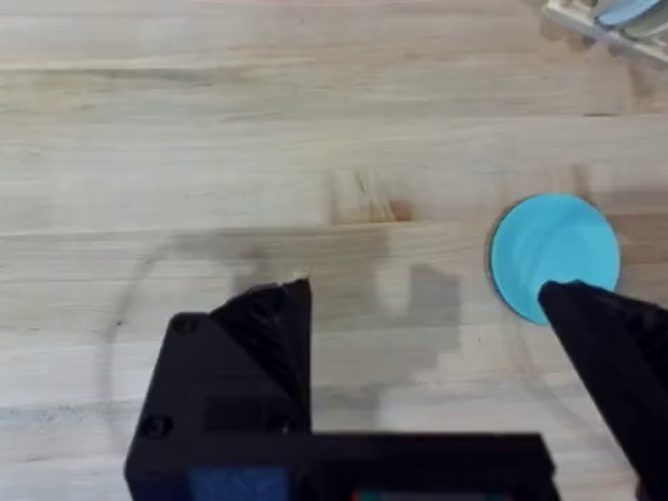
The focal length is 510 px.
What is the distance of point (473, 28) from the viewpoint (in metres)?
0.461

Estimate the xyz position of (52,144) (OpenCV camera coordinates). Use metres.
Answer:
(-0.233, -0.088, 0.411)

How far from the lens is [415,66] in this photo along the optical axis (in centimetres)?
45.2

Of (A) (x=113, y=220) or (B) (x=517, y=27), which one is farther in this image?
(B) (x=517, y=27)

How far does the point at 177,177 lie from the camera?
0.421 meters

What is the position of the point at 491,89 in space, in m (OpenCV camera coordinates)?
(0.140, -0.143, 0.459)

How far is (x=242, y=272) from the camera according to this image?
1.389 feet

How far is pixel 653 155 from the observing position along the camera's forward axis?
1.554 feet

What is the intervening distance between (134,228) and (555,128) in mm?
379

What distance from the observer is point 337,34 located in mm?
446

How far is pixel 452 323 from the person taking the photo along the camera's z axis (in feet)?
1.453

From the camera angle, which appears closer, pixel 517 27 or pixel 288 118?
pixel 288 118

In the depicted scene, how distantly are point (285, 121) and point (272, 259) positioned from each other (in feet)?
0.391

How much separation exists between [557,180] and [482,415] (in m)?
0.218

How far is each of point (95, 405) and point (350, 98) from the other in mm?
335

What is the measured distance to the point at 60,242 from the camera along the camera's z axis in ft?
1.335
